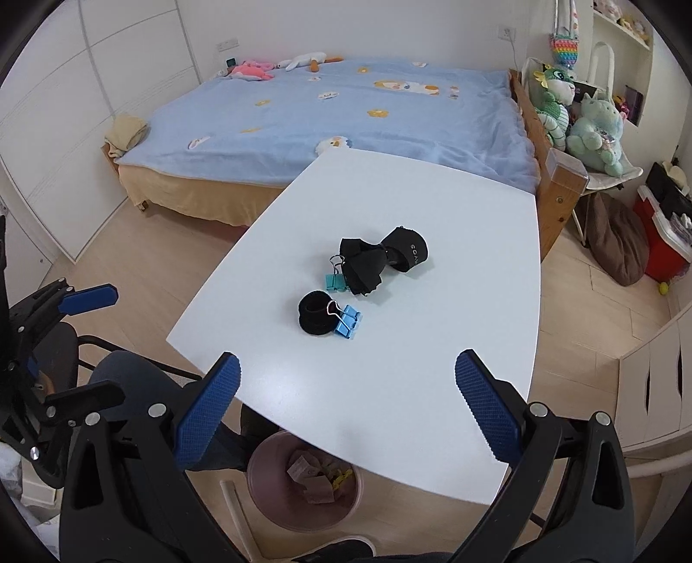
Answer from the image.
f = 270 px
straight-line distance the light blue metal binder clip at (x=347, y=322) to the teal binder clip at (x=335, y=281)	4.3 cm
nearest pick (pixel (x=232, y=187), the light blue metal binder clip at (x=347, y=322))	the light blue metal binder clip at (x=347, y=322)
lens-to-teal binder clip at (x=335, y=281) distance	24.6 cm
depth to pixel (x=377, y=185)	33.8 cm
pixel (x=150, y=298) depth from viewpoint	90.4 cm
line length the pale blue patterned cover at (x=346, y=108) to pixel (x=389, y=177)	55.3 cm
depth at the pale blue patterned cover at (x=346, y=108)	72.0 cm
